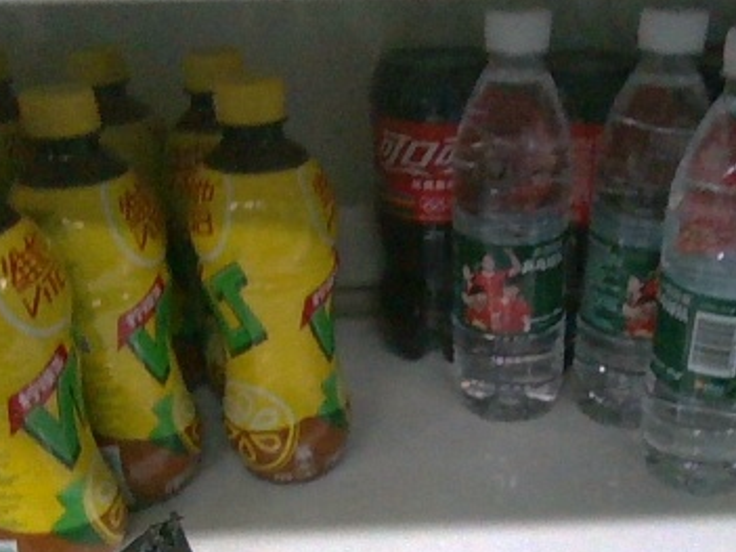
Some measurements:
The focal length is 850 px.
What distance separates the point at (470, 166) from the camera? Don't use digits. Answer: Forty-three centimetres.
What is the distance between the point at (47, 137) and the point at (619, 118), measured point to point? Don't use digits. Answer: Twenty-six centimetres.
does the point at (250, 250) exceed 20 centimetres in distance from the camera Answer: Yes.
